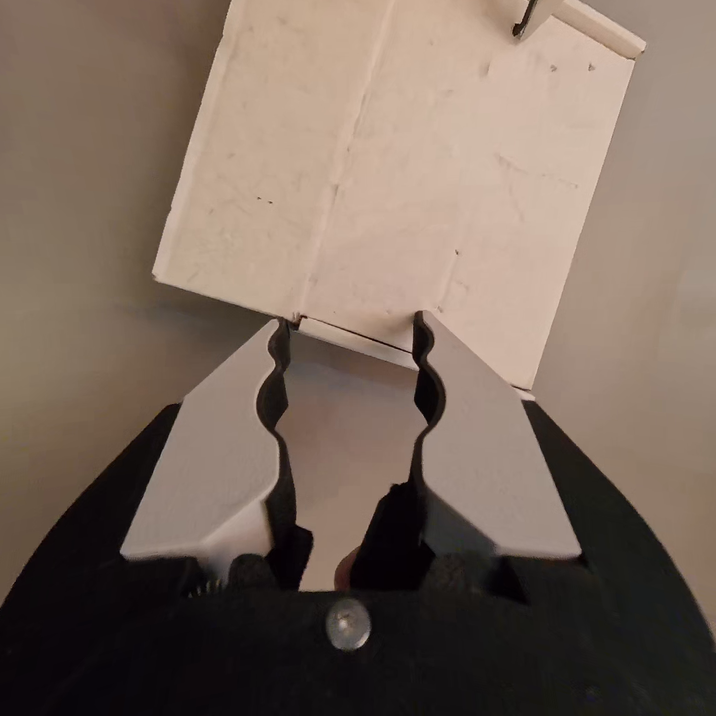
Can you tell if the spot at (582, 580) is more than 100 mm away from the camera? Yes or no? no
Which of the two, the spot at (264, 372) or the spot at (13, 35), is further from the camera? the spot at (13, 35)
Would you say the spot at (535, 229) sits under 90 mm away from the camera? Yes or no? no
Distance between the spot at (13, 35) and the spot at (535, 229) please 227 mm
